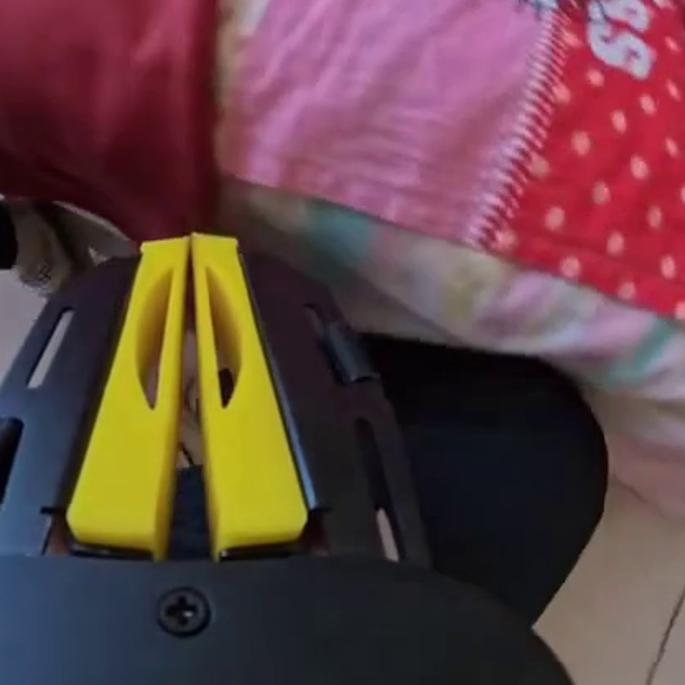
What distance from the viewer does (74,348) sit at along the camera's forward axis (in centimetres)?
7.6

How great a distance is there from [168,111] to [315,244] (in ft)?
0.28

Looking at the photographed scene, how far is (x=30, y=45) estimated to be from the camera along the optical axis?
0.15 metres

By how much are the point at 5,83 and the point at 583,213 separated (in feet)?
0.90

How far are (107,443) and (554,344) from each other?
0.20 metres

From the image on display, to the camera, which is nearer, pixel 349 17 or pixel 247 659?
pixel 247 659

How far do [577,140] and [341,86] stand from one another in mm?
96

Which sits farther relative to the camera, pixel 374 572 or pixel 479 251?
pixel 479 251

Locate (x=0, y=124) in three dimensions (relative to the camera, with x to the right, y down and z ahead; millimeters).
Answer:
(-178, -115, 180)

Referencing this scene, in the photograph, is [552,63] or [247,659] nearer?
[247,659]

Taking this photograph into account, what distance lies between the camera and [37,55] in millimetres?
155

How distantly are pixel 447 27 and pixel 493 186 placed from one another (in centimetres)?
6.6

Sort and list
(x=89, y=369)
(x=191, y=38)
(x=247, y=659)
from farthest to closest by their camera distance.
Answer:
(x=191, y=38), (x=89, y=369), (x=247, y=659)

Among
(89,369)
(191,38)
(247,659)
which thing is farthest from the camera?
(191,38)

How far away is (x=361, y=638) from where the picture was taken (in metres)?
0.05

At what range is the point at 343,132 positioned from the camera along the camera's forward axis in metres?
0.17

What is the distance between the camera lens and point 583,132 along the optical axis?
0.546ft

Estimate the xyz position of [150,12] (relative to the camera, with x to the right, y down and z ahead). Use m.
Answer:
(-0.075, -0.143, 0.154)

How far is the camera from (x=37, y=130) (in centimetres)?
18.0

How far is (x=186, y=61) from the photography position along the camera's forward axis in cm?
15.6

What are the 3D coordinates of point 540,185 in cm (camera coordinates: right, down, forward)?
(8.0, -5.6, 17.2)

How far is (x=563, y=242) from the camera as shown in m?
0.18
